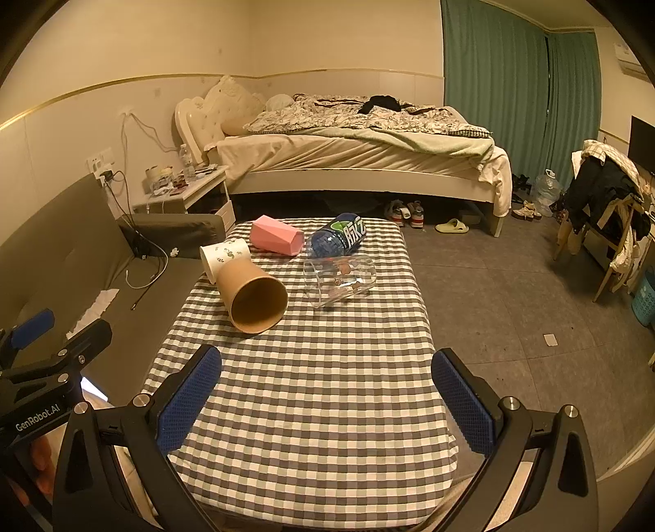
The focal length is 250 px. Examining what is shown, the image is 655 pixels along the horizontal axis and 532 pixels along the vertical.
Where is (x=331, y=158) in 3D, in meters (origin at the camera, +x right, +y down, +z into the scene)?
(0.024, -0.676, 1.362)

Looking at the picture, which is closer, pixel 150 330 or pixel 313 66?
pixel 150 330

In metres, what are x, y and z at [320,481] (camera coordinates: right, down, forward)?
(-0.007, 0.210, 0.193)

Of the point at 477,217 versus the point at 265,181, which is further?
the point at 477,217

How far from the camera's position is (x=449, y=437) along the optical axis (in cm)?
21.8

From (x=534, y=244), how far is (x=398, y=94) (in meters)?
2.080

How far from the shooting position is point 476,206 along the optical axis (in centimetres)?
173.5

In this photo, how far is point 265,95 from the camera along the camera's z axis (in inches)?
91.99

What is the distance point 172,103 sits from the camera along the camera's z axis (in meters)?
1.124

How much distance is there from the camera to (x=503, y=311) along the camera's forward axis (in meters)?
0.991

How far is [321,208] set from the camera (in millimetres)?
1794

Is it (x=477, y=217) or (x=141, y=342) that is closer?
(x=141, y=342)

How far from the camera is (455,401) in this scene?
81 mm

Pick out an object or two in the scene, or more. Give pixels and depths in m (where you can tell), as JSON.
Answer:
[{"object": "brown paper cup", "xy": [251, 297], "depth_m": 0.397}, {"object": "white leaf-print cup", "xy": [224, 256]}, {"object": "blue water bottle", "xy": [337, 240]}, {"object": "pink faceted cup", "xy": [276, 240], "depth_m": 0.468}, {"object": "clear glass cup", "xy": [339, 278]}]

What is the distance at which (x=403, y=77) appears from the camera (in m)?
2.055

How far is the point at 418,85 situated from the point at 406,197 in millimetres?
1703

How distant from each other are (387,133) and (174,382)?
1513 mm

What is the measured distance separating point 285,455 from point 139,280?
900mm
